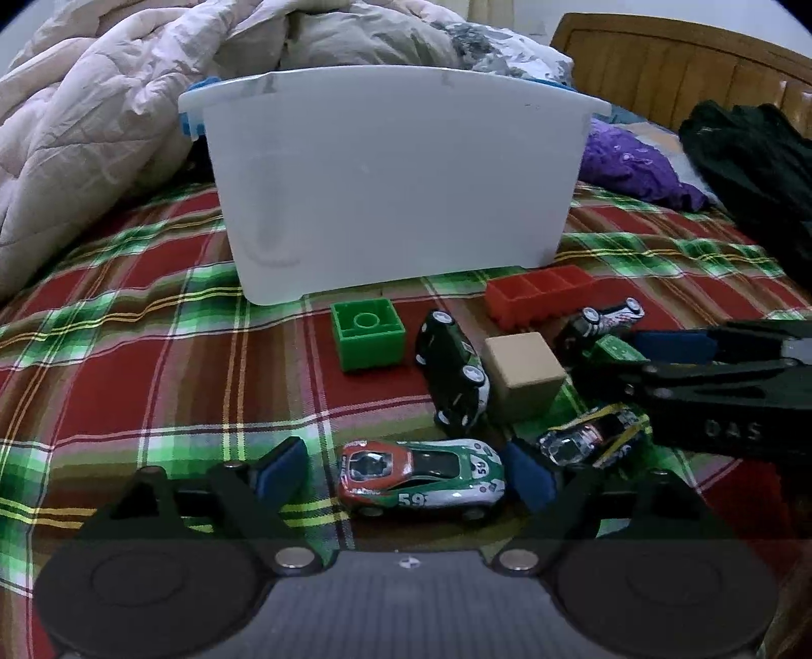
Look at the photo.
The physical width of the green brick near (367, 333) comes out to 3 cm.
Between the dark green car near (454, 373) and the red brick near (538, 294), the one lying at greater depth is the red brick.
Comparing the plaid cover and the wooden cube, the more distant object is the plaid cover.
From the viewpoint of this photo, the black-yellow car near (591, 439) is 14 cm away.
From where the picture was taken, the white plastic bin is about 19 cm away.
